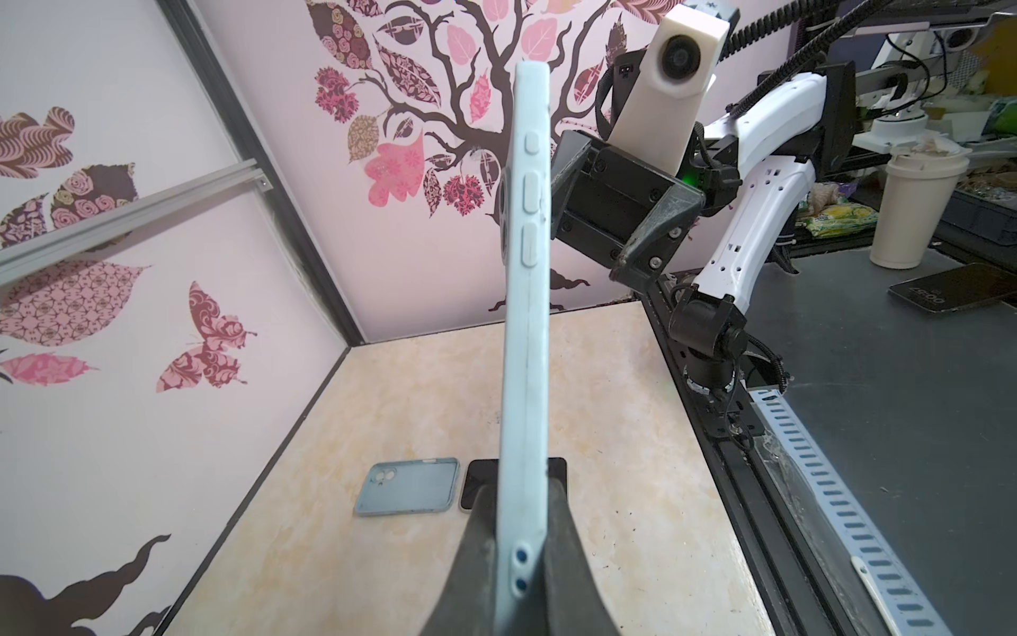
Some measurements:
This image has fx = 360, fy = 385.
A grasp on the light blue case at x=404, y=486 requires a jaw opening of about 8 cm.
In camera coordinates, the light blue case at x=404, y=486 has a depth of 54 cm.
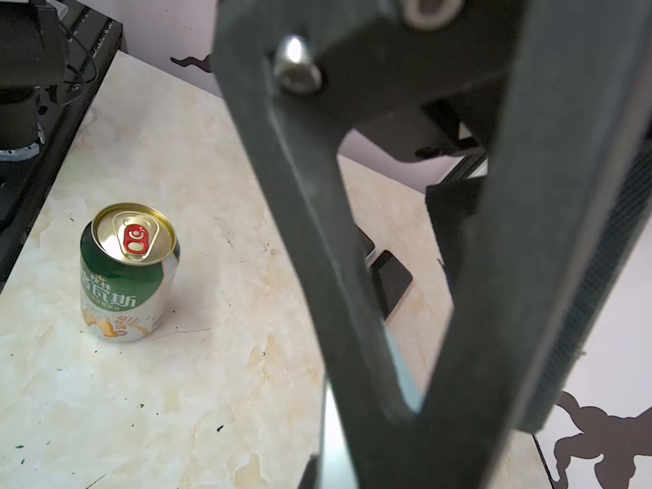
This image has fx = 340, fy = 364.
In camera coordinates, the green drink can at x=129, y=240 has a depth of 25 cm.
